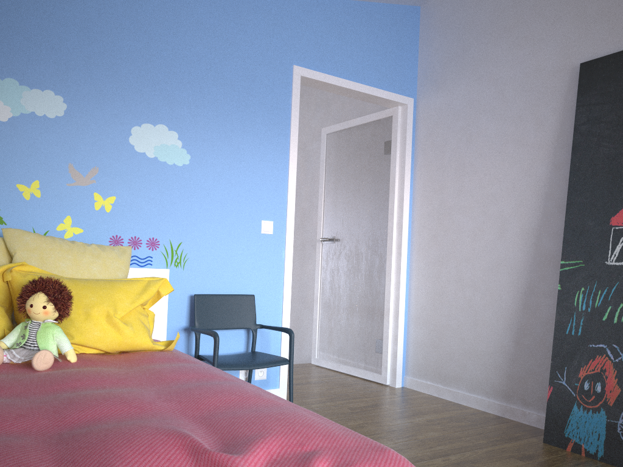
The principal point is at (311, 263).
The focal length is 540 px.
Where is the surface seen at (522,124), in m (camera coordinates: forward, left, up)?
(3.23, -1.26, 0.83)

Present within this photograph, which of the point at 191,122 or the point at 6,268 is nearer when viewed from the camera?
the point at 6,268

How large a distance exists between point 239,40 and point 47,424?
8.53 ft

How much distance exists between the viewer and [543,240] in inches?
121

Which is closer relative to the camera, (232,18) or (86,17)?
(86,17)

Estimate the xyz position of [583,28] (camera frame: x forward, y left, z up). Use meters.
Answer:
(2.93, -1.48, 1.28)

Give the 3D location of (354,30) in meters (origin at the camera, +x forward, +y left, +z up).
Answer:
(3.68, -0.29, 1.59)

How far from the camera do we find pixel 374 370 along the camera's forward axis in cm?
410

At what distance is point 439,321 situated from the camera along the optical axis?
12.2ft

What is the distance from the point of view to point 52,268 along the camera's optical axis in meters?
2.35

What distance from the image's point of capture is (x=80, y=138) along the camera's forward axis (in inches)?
108

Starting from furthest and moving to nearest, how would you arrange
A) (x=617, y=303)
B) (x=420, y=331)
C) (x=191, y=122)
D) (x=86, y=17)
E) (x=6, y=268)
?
(x=420, y=331) → (x=191, y=122) → (x=86, y=17) → (x=617, y=303) → (x=6, y=268)

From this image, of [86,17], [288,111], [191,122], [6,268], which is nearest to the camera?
[6,268]

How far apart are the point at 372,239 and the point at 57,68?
7.94 ft

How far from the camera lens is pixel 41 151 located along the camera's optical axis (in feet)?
8.70

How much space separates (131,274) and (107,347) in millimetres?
754

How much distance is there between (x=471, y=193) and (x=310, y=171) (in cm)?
202

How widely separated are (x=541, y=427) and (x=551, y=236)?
108cm

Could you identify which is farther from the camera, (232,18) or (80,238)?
(232,18)

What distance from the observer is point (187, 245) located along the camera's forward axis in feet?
10.1

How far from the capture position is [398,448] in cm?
259

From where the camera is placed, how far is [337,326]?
4468 millimetres

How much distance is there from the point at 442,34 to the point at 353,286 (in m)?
1.97
